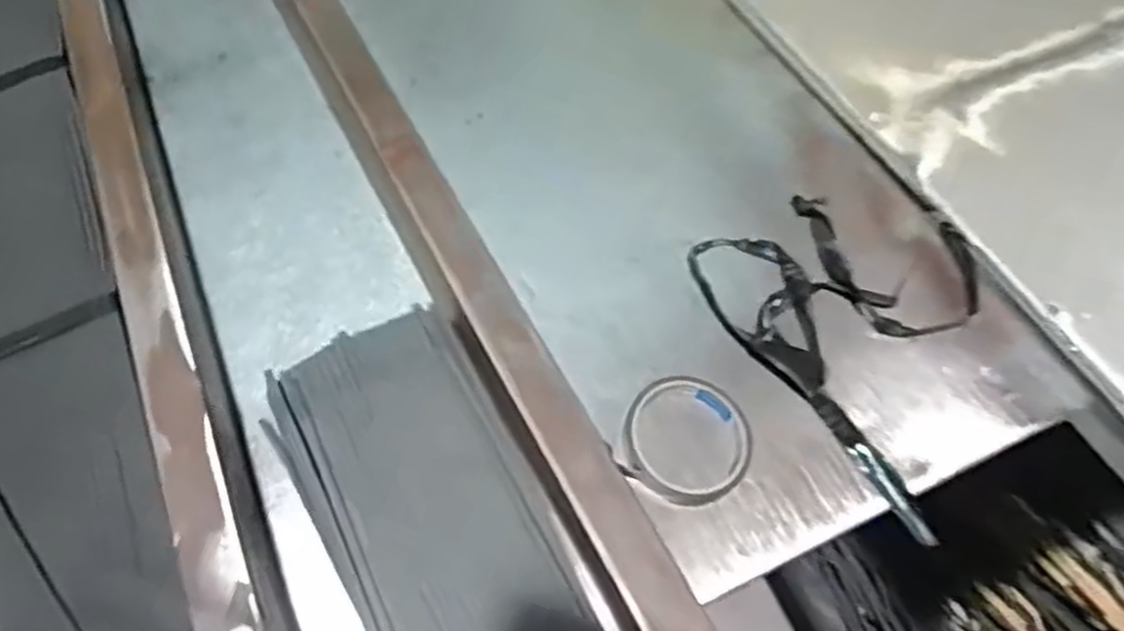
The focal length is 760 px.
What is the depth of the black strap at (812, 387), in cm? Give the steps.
Opposite edges: (687, 263), (938, 541)
True size: about 29.5 cm
Size in the image = sqrt((938 - 687)^2 + (541 - 263)^2) = 375 px
Depth = focal length * true size / size in the image = 760 * 29.5 / 375 = 59.8 cm
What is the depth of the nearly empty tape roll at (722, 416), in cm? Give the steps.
Opposite edges: (618, 444), (753, 443)
True size: about 9.8 cm
Size in the image = sqrt((753 - 618)^2 + (444 - 443)^2) = 135 px
Depth = focal length * true size / size in the image = 760 * 9.8 / 135 = 55.2 cm
